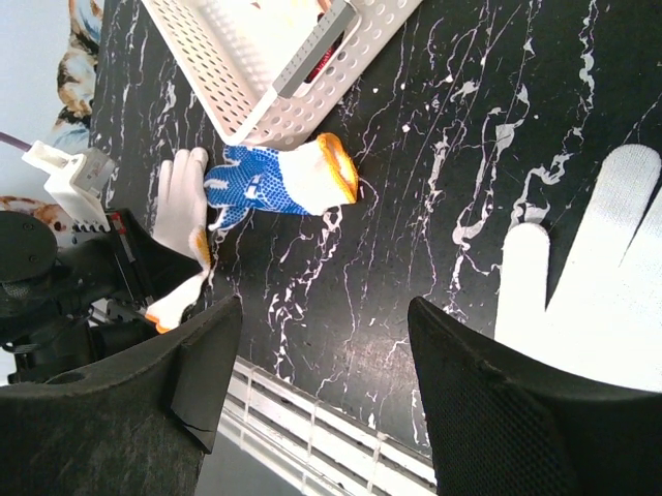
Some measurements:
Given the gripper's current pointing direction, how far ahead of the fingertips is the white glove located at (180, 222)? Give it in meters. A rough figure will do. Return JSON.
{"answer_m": 0.28}

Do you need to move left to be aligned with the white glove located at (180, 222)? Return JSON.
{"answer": true}

